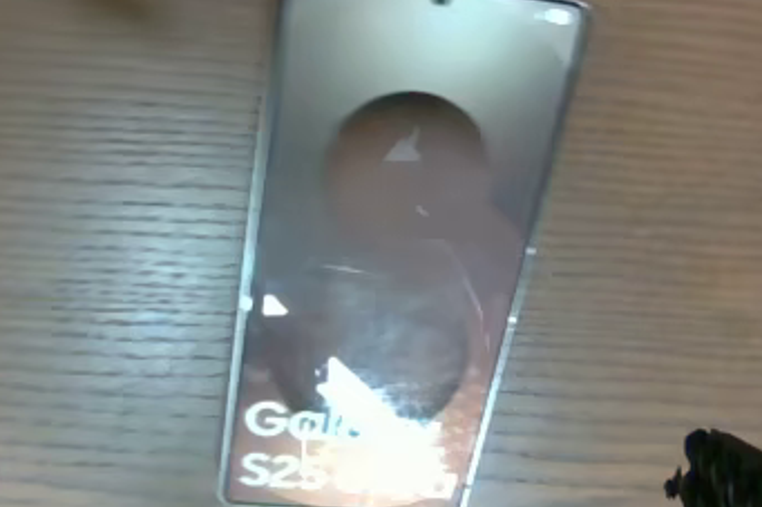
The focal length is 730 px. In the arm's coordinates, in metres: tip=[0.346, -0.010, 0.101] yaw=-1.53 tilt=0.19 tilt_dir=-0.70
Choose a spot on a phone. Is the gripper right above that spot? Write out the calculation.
Phone: at (403, 235)
Going straight down, the gripper lands at: (289, 212)
Error right in the image ≈ 0.031 m
Error up in the image ≈ -0.006 m
Image right, in the arm's axes = (cos(yaw), sin(yaw)) = (cos(-1.53), sin(-1.53)) = (0.041, -0.999)
Image up, in the arm's axes = (-sin(yaw), cos(yaw)) = (0.999, 0.041)
Move = error right × image right + error up × image up = 0.031 × (0.041, -0.999) + (-0.006) × (0.999, 0.041) = (-0.005, -0.031) m
Goal = tip + move = (0.346, -0.010) + (-0.005, -0.031) = (0.341, -0.041) m
Distance to move = √((-0.005)² + (-0.031)²) = 0.031 m
Lined up (within 0.02 m)? 0.031 ≥ 0.02, so no
